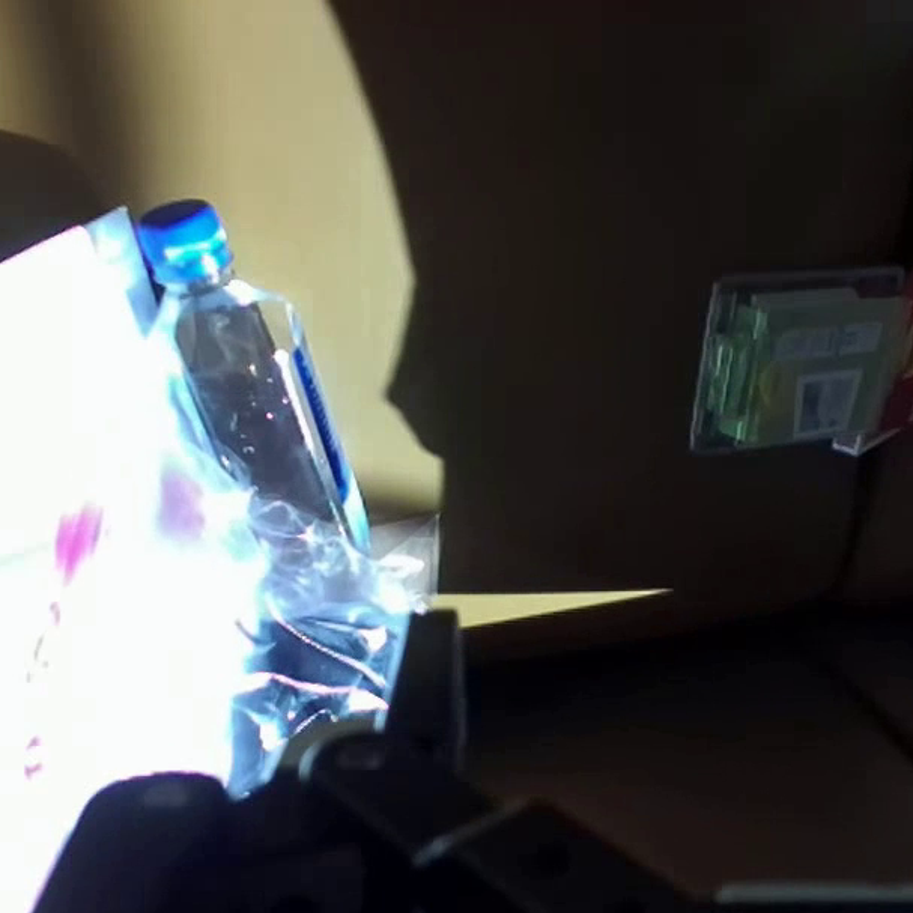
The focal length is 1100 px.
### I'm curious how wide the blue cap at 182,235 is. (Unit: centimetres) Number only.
3.0

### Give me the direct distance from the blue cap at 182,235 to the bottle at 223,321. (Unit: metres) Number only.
0.035

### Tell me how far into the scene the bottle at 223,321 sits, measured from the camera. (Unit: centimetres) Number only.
42.4

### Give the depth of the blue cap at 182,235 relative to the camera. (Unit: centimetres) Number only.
40.6

